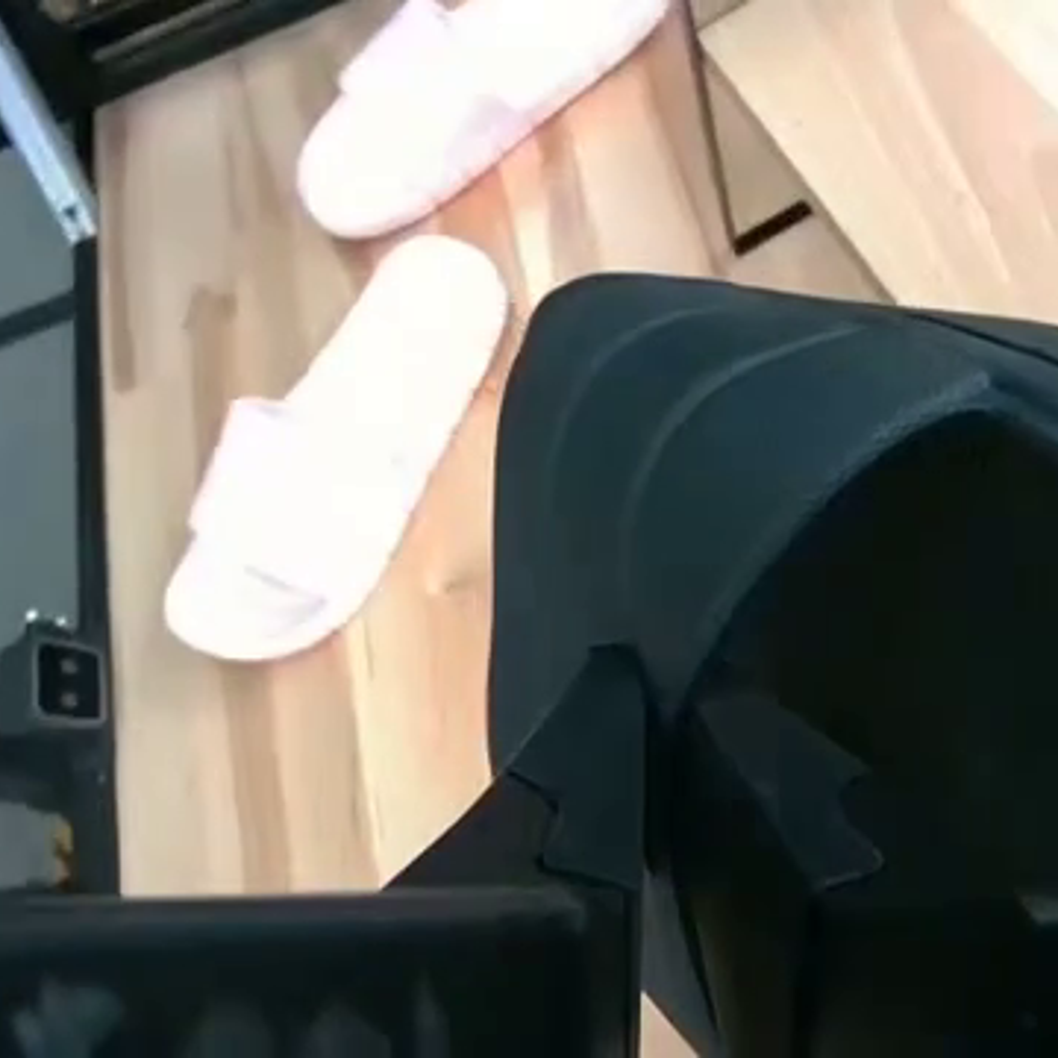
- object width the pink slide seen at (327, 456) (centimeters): 9.8
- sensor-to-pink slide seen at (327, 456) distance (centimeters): 45.4
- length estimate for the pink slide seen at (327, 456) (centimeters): 24.4
